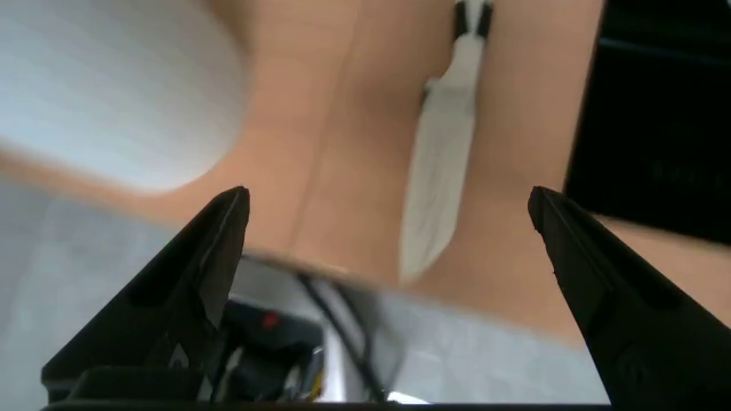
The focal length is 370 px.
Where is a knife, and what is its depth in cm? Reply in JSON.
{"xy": [446, 183], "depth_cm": 28.7}
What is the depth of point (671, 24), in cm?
29.0
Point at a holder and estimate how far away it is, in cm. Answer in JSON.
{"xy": [114, 91], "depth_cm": 21.0}
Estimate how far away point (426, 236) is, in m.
0.282
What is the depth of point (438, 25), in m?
0.309
